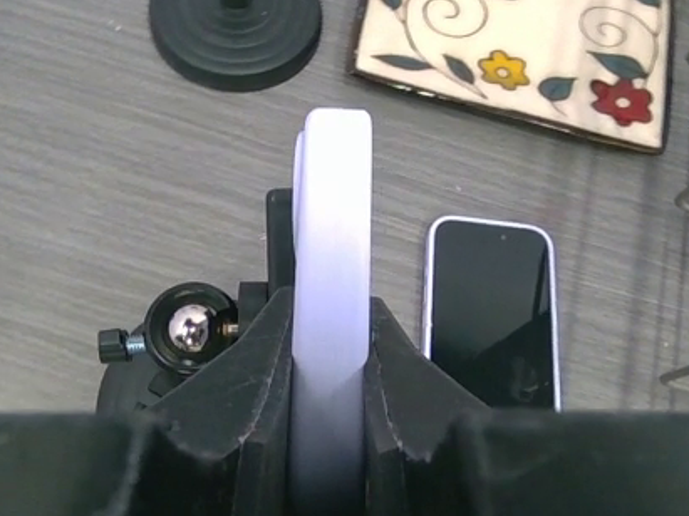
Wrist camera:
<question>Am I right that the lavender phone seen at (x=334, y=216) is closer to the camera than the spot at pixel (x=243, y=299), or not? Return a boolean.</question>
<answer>true</answer>
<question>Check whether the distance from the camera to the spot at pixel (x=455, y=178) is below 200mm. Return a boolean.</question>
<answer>false</answer>
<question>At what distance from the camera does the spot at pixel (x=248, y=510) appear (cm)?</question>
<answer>6.5</answer>
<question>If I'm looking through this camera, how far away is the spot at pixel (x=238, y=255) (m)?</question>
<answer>0.373</answer>
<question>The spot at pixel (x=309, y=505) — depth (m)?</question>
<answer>0.100</answer>
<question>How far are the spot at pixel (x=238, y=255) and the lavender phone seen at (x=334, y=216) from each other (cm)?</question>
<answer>27.3</answer>
